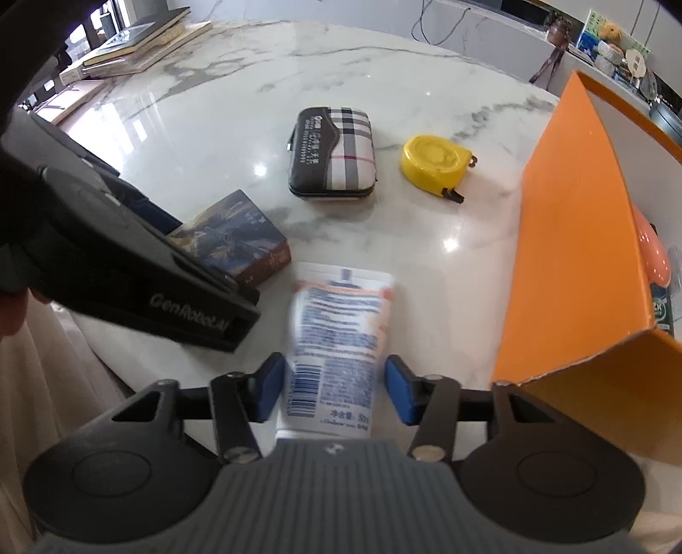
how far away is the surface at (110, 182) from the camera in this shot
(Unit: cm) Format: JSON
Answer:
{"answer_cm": 12.2}
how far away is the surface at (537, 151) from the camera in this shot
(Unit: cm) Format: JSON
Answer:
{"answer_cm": 20.9}
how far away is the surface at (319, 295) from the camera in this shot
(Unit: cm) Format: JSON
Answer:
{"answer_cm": 15.0}
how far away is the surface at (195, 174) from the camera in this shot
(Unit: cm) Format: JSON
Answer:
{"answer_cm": 23.7}
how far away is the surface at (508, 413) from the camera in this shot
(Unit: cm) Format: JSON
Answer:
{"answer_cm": 6.9}
